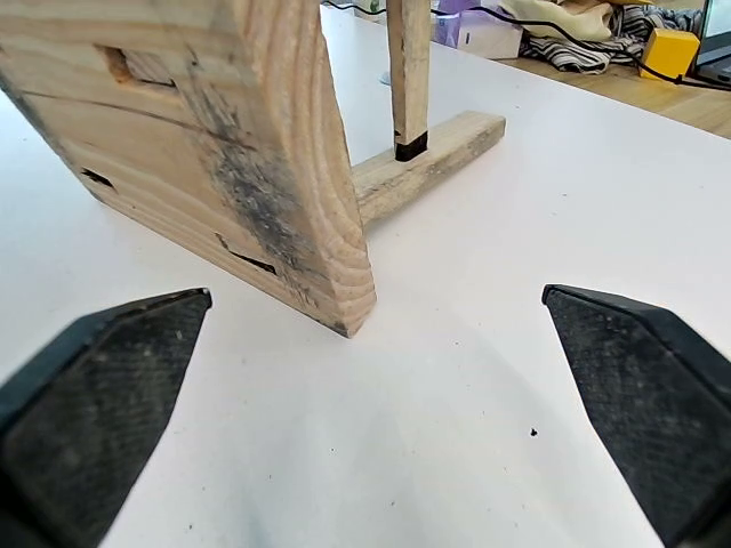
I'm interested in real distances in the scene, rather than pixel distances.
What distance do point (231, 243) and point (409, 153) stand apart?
0.132 metres

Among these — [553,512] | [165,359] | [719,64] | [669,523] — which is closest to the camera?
[669,523]

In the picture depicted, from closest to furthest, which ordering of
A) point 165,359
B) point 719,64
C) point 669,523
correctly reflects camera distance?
point 669,523
point 165,359
point 719,64

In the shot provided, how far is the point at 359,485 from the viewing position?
0.420 feet

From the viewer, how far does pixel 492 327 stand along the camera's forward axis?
6.73 inches

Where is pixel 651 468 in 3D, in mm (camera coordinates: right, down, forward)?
(50, 33, 62)

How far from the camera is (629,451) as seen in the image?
68 millimetres

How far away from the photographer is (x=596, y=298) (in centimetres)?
7.9

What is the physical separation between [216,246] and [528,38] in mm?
540

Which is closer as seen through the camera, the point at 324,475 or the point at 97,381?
the point at 97,381

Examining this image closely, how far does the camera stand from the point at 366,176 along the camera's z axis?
0.224 metres

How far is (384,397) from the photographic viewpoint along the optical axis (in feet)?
0.492

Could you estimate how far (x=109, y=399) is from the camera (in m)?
0.062

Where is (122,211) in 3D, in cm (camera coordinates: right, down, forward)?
(-17.9, -5.2, 24.8)

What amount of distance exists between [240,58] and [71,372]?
0.075 metres

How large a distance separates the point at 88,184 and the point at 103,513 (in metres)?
0.267

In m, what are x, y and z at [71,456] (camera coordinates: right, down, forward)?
(-0.048, 0.027, 0.054)

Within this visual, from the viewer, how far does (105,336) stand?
62mm

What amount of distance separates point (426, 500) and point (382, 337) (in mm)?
71

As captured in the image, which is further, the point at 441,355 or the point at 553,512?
the point at 441,355

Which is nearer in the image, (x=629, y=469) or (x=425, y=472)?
(x=629, y=469)

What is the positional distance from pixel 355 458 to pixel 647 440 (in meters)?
0.099

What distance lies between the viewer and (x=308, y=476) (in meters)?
0.131
